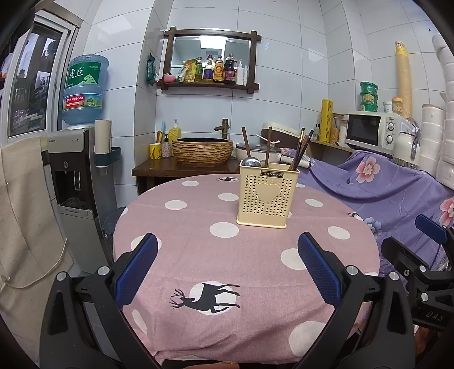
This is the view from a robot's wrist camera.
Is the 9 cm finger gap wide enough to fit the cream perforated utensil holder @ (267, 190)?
No.
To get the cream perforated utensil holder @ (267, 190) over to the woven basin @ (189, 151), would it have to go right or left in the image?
left
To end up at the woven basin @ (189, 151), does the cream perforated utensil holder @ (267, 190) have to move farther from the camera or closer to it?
farther
